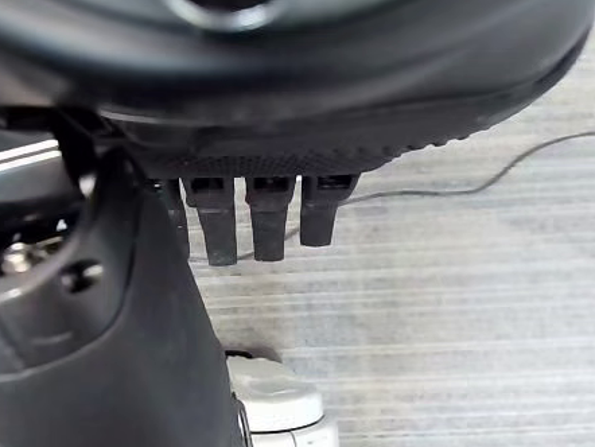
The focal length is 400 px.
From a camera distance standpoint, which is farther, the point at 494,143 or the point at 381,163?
the point at 494,143

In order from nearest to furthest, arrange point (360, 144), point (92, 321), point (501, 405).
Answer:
point (92, 321)
point (360, 144)
point (501, 405)

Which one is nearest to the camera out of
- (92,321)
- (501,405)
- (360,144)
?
(92,321)

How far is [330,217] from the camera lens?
153 millimetres

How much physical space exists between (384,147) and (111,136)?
0.050m

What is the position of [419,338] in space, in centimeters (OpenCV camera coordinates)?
(15.0, 14.4, 53.3)

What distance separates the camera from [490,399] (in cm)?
52.8

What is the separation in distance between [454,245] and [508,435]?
0.232 meters

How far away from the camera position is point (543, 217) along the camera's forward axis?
22.99 inches

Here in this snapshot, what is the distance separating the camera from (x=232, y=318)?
51.9 cm

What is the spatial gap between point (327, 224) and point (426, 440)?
18.08 inches

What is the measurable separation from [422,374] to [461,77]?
518mm

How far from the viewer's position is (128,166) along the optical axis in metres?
0.067

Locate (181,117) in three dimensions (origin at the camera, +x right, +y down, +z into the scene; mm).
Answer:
(-18, -16, 60)

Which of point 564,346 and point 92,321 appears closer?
point 92,321

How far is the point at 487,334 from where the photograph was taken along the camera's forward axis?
0.543m

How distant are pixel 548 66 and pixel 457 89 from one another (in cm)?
1.7

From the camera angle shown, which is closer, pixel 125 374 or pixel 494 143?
pixel 125 374

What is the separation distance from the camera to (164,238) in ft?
0.229

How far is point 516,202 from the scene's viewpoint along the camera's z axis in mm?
585

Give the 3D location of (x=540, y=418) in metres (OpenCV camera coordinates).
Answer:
(0.291, 0.235, 0.533)

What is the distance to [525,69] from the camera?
7.1 centimetres
